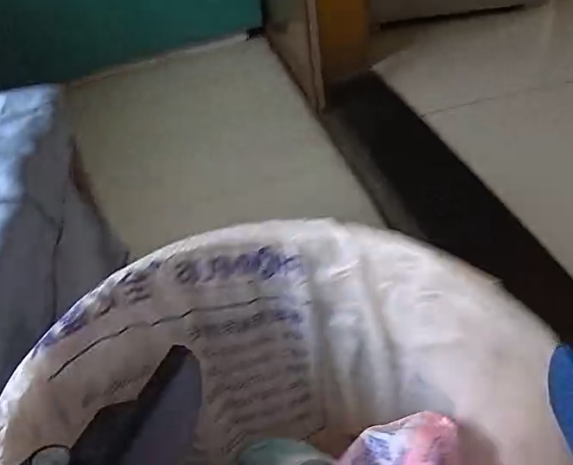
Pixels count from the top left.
The depth of the point at (270, 321) is 0.3 m.
From the viewpoint of this photo, the point at (272, 19) is 1.7 m away.
The picture puts the point at (347, 204) at a depth of 1.1 m.
In this image, the depth of the point at (566, 121) is roughly 1.2 m.
